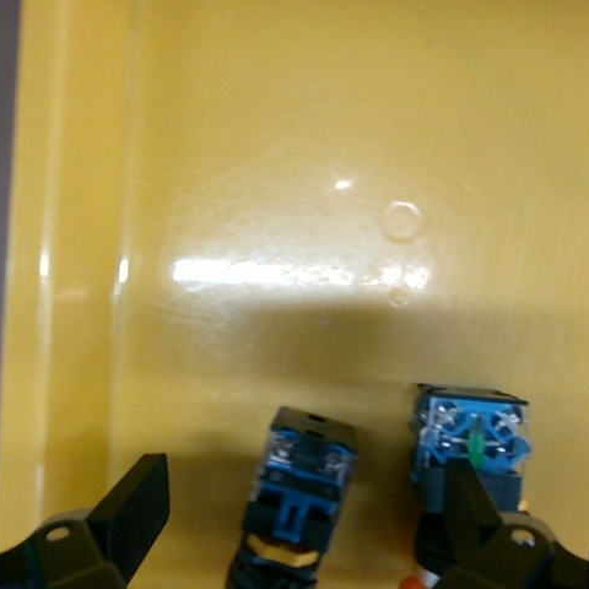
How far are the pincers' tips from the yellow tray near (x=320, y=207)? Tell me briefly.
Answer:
About 3.8 in straight-line.
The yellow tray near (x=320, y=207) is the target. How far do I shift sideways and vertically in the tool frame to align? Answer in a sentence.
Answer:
The gripper should go 0.1 in to the right and 3.6 in up.
